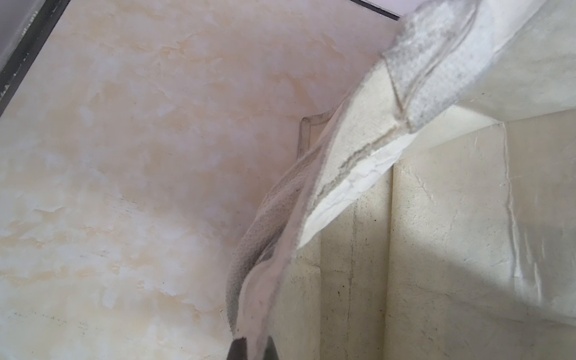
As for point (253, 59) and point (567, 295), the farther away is point (253, 59).
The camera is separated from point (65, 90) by 0.30 m.
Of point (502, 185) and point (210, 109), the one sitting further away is point (210, 109).
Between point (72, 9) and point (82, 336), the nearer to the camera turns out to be point (82, 336).
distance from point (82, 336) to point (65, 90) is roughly 0.25 m
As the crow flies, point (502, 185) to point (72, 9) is 0.50 m.
